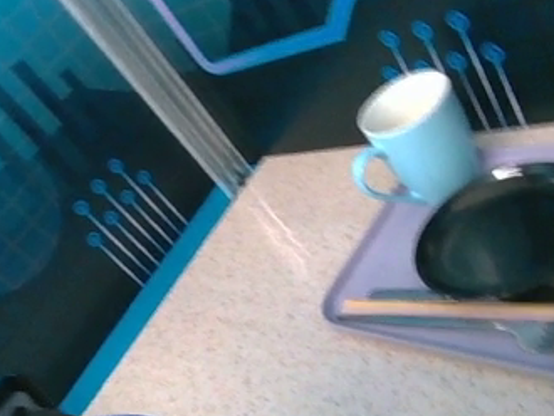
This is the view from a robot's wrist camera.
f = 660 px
Along the camera's viewing axis, the point at (292, 250) is 28.4 in out.
Along the camera's viewing axis, the point at (425, 302) is 21.2 in out.
Along the camera's viewing axis, the point at (151, 161) is 35.1 in out.
